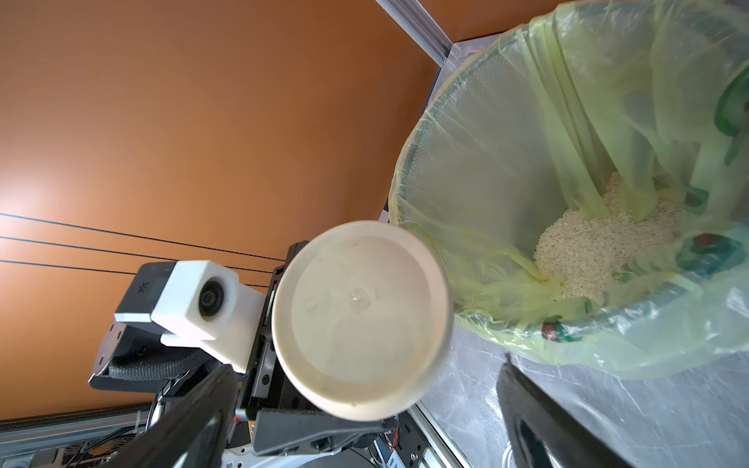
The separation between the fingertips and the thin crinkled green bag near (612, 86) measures 27 centimeters.
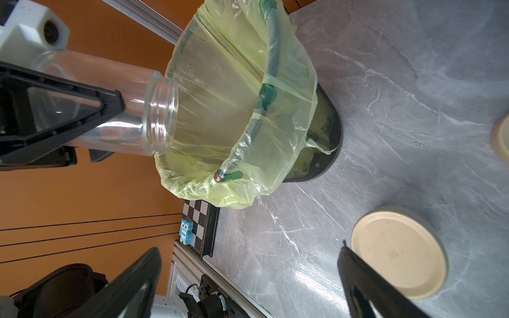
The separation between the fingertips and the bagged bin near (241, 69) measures 28 centimeters.
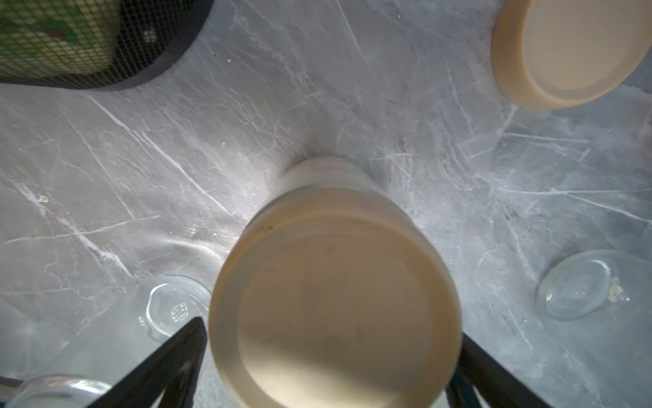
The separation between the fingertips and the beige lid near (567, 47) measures 20 centimeters.
